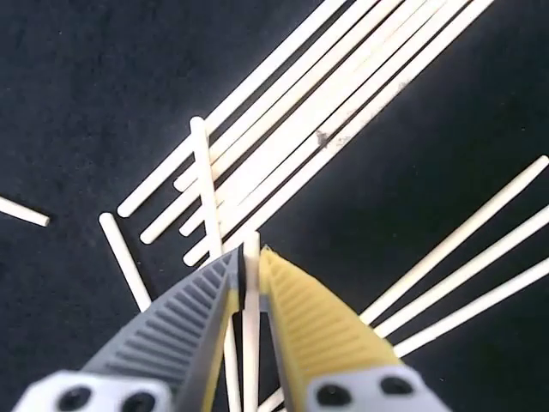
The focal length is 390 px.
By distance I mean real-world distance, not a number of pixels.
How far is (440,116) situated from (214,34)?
0.099 metres

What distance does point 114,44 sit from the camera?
15.6 cm

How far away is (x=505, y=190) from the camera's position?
0.173m

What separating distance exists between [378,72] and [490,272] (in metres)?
0.106

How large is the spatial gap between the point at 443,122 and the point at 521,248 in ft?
0.232

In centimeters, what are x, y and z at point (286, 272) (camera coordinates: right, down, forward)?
(0.7, 2.2, 12.2)

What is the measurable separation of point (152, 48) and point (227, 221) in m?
0.077

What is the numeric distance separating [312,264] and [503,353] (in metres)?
0.107

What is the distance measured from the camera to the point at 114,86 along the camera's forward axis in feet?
0.524

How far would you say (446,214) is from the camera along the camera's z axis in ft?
0.574

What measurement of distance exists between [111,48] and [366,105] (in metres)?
0.105

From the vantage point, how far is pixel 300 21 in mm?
155

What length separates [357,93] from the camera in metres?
0.161

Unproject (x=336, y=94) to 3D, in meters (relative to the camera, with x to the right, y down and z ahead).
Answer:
(0.029, -0.043, 0.160)

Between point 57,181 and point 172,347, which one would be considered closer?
point 172,347

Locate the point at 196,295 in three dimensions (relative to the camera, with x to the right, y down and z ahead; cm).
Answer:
(-1.9, 2.6, 10.7)

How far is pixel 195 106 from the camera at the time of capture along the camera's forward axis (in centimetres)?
16.2

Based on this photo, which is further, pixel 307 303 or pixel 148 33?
pixel 148 33

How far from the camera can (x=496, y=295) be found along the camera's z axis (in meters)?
0.184

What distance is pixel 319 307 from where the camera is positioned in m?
0.104

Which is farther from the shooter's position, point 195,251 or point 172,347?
point 195,251
